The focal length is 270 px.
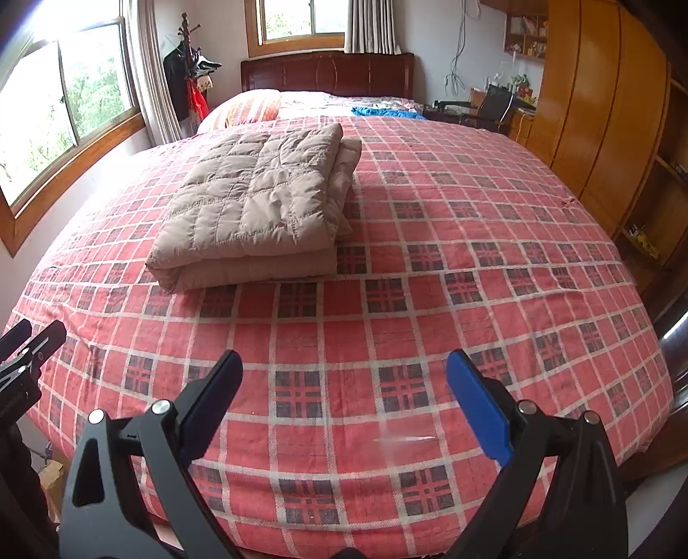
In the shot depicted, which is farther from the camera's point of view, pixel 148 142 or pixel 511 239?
pixel 148 142

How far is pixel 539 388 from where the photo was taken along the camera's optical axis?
20.4 centimetres

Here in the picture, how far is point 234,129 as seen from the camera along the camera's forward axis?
604 millimetres

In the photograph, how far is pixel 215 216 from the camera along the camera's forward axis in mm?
231

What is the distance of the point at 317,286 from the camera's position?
0.921 feet

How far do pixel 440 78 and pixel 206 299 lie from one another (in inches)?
125.48

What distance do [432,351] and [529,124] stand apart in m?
2.415

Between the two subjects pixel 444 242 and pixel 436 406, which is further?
pixel 444 242

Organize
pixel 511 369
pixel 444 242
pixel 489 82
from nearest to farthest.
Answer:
pixel 511 369 < pixel 444 242 < pixel 489 82

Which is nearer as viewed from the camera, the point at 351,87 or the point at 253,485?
the point at 253,485

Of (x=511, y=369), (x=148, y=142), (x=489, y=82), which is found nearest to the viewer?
(x=511, y=369)

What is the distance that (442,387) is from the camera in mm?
214

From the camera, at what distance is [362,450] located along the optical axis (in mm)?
181

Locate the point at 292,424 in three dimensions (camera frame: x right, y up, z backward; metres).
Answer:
(-0.045, -0.112, -0.195)

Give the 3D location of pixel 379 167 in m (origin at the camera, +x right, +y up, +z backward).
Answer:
(0.056, 0.214, -0.437)

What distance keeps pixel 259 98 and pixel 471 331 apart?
1.829 meters

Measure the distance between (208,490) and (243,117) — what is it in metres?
1.740

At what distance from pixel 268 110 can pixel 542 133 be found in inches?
80.85

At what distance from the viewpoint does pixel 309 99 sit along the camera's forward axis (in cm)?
198.8

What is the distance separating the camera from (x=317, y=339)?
0.244 meters

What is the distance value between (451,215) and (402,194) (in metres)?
0.082

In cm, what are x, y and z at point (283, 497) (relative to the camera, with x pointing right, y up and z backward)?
(-5.0, -16.3, -15.4)

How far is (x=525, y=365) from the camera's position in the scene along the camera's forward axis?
22.1cm
